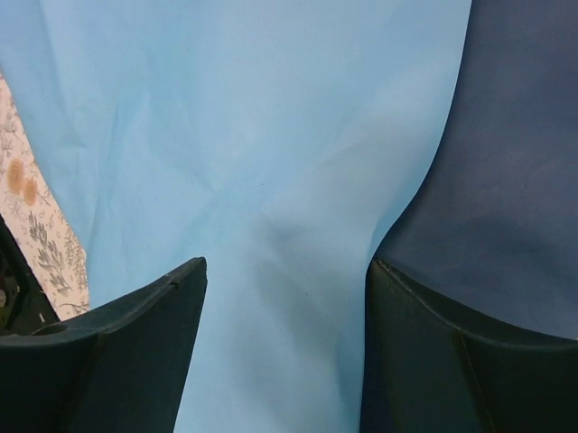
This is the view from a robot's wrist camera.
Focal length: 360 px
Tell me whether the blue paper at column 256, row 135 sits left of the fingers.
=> Yep.
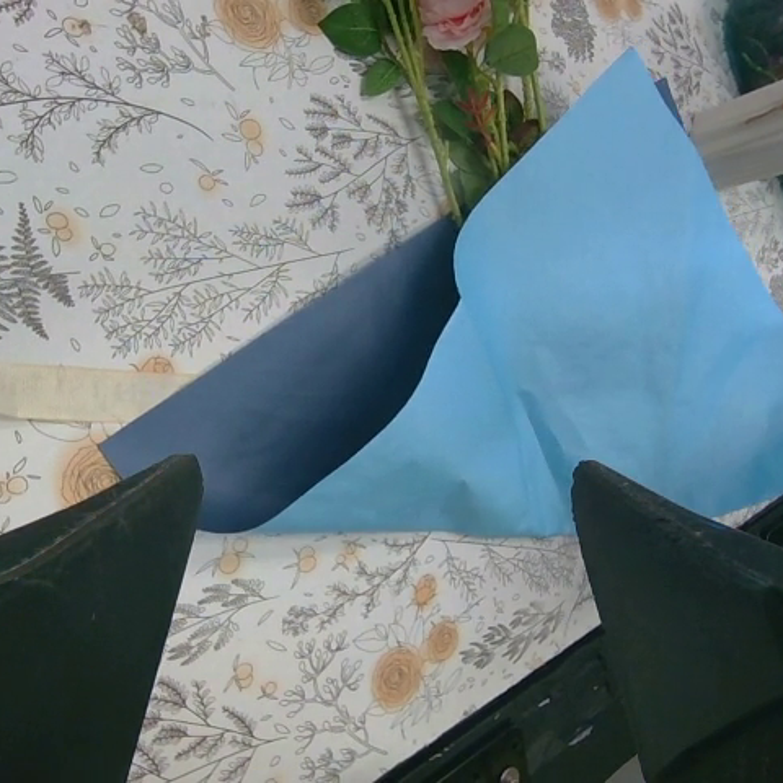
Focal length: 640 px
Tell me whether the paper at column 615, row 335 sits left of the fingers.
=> Nope.
